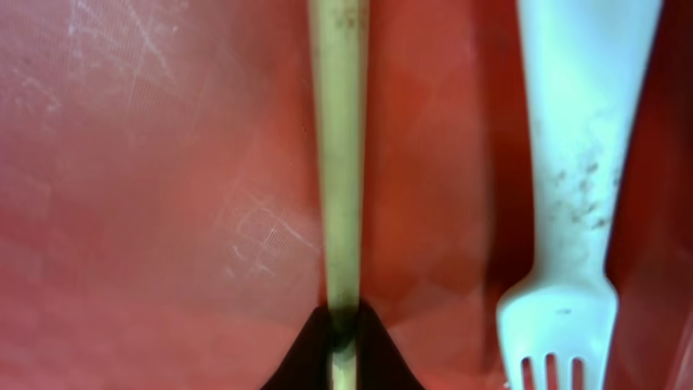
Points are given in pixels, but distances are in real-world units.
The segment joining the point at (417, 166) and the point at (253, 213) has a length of 3.9 centimetres.
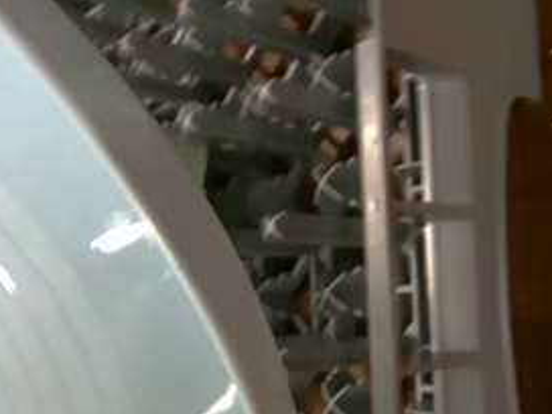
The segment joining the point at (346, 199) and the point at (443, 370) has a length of 11.2 centimetres.
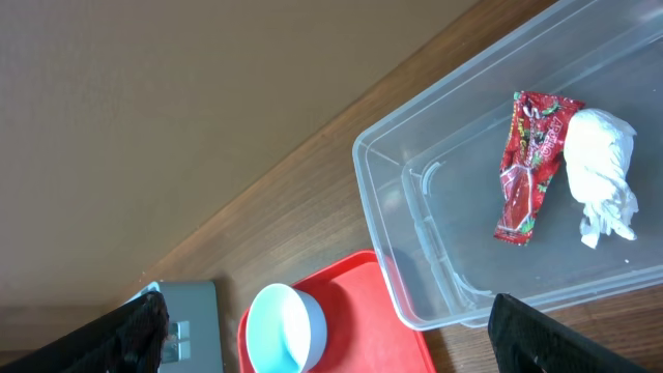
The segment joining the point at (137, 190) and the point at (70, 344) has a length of 54.8 centimetres.
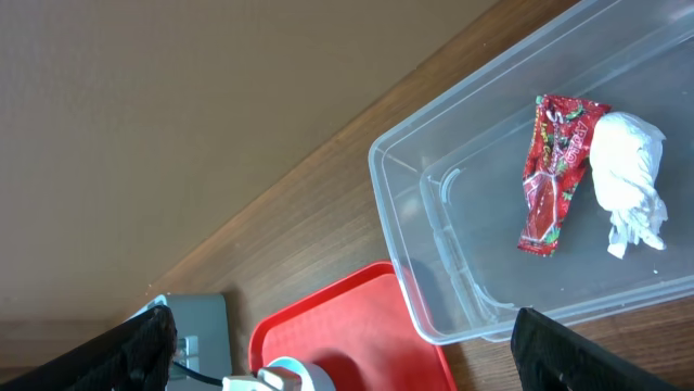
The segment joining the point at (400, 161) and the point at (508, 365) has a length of 20.9 centimetres.
